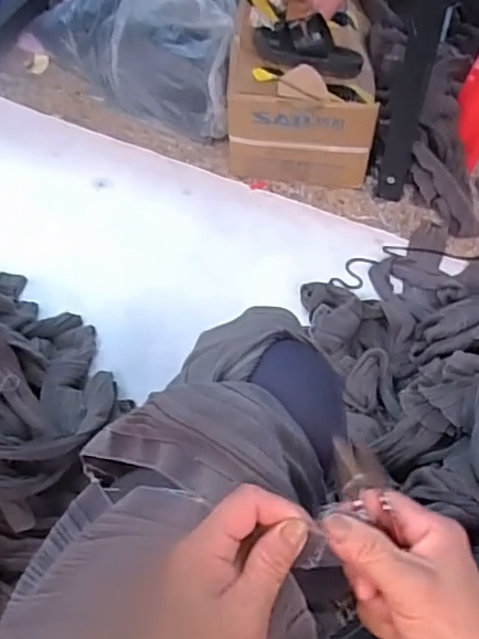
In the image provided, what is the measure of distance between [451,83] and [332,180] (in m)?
0.342

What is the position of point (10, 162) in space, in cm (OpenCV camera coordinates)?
(-48.7, -33.3, 136.6)

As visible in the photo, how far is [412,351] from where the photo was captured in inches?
40.54

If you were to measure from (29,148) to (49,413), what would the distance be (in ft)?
2.308

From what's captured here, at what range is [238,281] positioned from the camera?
1.178 metres

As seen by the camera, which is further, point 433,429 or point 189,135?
point 189,135

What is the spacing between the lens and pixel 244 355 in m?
0.497

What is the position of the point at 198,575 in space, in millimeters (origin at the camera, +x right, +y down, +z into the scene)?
(-22, 136, 334)

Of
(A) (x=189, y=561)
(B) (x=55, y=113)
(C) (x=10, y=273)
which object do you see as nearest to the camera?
(A) (x=189, y=561)

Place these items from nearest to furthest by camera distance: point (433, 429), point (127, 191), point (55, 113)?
point (433, 429)
point (127, 191)
point (55, 113)

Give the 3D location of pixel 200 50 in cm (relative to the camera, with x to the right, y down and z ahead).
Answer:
(-8.0, -55.0, 130.4)

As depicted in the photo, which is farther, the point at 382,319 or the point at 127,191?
the point at 127,191

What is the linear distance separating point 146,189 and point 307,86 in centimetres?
38.7

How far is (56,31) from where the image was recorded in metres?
1.543

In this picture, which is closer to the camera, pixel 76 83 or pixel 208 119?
pixel 208 119

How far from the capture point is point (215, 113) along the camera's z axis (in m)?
1.324

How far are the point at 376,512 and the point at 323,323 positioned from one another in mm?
665

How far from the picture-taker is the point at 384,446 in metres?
0.863

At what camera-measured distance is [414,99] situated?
3.734ft

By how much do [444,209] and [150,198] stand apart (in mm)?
602

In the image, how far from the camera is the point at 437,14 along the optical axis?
1039 mm

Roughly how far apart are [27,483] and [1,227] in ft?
1.970

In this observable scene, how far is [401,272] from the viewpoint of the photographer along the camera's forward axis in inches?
46.23
